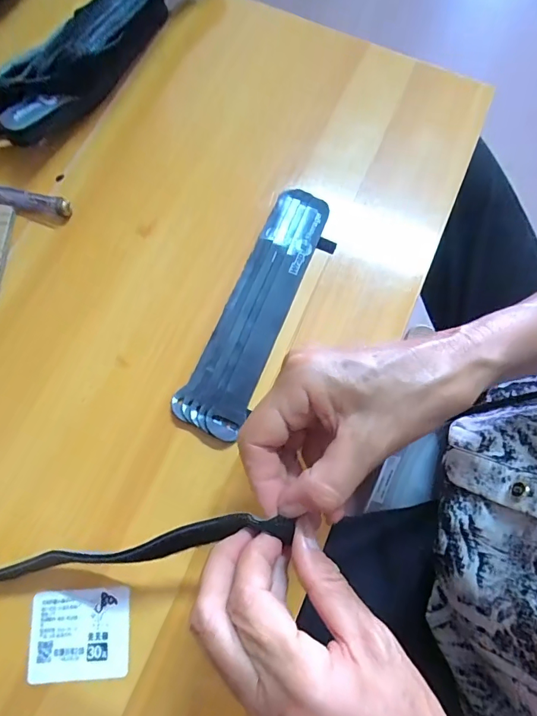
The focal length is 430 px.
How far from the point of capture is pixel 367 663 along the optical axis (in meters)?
0.170

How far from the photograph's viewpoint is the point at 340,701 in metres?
0.149

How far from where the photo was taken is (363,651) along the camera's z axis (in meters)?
0.173

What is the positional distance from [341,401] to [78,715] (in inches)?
9.78

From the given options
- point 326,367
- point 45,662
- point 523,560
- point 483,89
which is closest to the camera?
point 326,367

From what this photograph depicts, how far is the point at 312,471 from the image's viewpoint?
196 mm

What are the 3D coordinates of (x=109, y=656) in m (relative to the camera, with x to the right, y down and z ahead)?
(-0.098, 0.184, 0.264)

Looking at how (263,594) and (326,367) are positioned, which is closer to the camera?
(263,594)

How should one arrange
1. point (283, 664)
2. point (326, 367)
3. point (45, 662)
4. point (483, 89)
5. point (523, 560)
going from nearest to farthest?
point (283, 664)
point (326, 367)
point (523, 560)
point (45, 662)
point (483, 89)

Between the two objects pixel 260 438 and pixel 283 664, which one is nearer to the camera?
pixel 283 664

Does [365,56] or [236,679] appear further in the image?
[365,56]

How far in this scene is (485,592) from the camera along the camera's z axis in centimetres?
24.8

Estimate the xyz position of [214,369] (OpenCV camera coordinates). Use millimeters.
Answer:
(-39, 8, 307)

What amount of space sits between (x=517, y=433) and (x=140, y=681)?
286mm

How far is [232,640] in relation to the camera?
16.9 centimetres

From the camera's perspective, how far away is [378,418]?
0.633 feet

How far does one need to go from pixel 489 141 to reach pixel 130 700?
2.450 m

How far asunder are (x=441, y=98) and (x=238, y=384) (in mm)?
305

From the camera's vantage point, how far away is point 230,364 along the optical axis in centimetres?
31.0

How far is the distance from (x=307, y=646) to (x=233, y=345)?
198 millimetres

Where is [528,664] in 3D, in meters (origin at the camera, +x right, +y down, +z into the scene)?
(0.131, 0.155, 0.215)

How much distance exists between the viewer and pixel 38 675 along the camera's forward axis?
0.855 ft

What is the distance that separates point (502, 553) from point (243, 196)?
0.386 m
